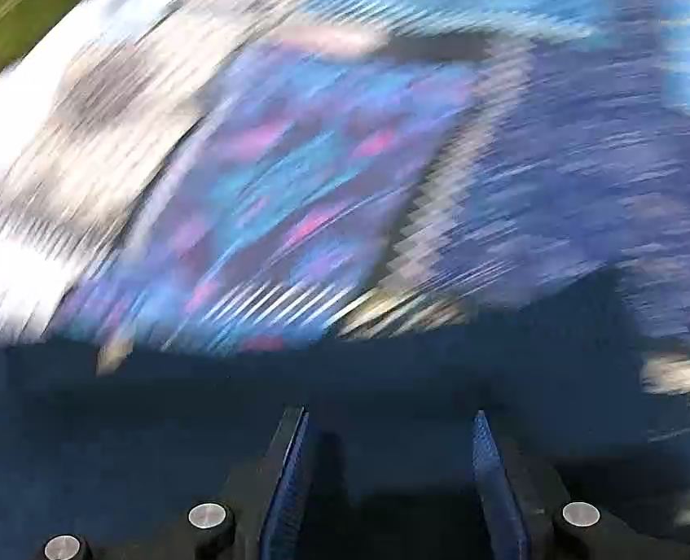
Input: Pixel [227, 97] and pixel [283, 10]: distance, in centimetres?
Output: about 9.9 cm
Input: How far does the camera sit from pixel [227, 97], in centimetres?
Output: about 36.0 cm
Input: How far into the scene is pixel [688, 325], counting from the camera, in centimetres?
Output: about 15.8 cm
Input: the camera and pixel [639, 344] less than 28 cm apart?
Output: yes
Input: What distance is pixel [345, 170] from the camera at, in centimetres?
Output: about 29.0 cm
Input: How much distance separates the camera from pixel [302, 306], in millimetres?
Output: about 213 mm
